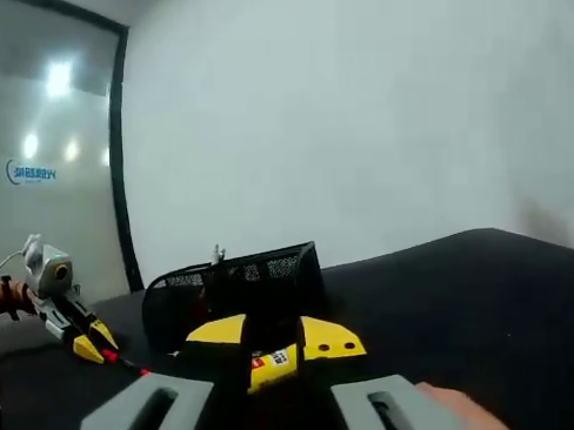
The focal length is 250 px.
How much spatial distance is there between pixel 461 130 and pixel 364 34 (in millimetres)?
374

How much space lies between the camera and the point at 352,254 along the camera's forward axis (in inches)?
23.77

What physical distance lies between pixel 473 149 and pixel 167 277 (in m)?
0.690

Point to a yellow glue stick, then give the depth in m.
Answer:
(274, 364), 0.172 m

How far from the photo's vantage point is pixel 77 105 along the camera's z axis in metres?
0.770

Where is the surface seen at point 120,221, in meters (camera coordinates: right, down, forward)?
(-0.751, 0.037, 0.943)

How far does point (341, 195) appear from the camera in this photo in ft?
1.989

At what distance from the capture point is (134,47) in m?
0.969

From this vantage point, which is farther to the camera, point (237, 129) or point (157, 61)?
point (157, 61)

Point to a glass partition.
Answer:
(9, 158)

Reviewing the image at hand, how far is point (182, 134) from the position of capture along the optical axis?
0.802 meters

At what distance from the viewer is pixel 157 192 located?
86.9cm

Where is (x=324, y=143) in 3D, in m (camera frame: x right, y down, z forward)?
(0.096, -0.182, 0.615)

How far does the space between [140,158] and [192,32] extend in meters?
0.596

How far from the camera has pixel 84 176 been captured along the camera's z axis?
80.6 cm

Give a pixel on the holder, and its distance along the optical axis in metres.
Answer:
[239,281], 0.317 metres

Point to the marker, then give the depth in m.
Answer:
[126,364], 0.214 m

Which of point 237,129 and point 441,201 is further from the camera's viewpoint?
point 237,129

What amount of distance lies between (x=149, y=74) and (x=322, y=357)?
125.6 cm

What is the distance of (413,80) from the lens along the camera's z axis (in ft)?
1.656

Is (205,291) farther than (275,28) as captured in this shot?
No
